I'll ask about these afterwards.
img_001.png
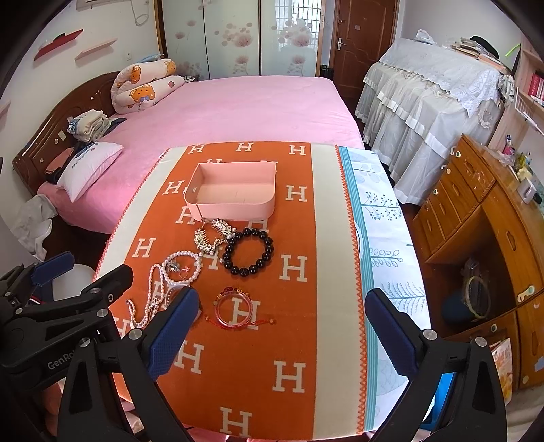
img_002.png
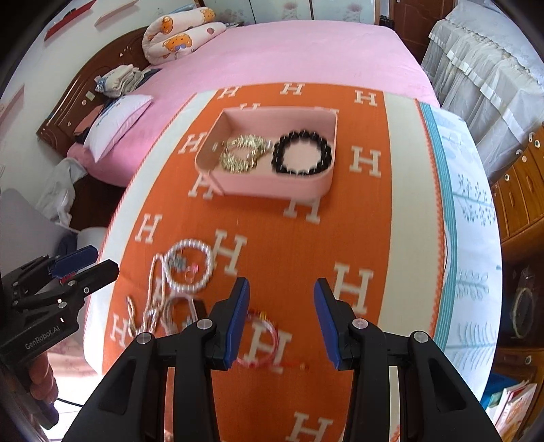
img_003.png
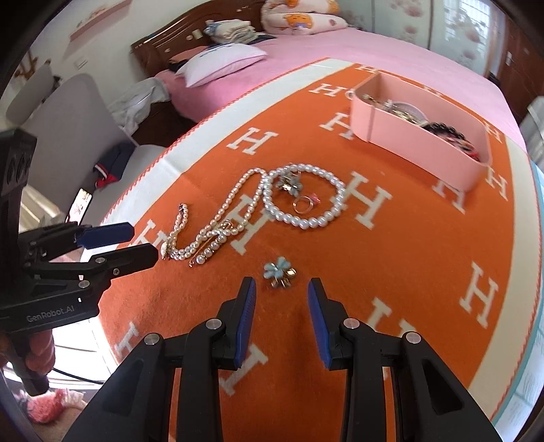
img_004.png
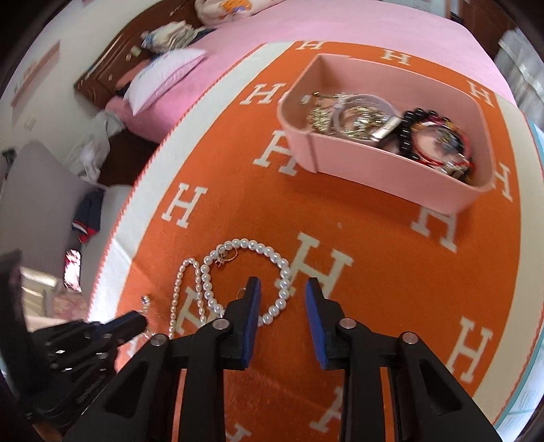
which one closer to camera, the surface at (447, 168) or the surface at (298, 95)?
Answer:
The surface at (447, 168) is nearer.
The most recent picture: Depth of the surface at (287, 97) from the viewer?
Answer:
14.3 cm or so.
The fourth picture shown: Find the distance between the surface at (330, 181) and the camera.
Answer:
It's roughly 16.5 cm from the lens.
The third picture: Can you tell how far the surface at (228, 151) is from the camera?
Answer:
23.5 cm from the camera.
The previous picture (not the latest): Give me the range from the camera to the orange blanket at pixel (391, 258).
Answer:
Estimated at 14.9 cm.
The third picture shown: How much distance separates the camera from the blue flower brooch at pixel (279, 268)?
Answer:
I'd say 14.8 cm.
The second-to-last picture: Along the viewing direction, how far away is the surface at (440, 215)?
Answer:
15.6 cm, roughly.
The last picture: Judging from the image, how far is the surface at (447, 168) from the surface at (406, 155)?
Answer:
Roughly 3.8 cm in a straight line.
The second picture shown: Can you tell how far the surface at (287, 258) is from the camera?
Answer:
Depth: 23.1 cm.
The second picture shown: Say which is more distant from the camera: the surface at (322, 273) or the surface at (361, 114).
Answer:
Looks like the surface at (361, 114).
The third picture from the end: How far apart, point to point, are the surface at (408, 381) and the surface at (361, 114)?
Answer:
Best guess: 37.2 cm.
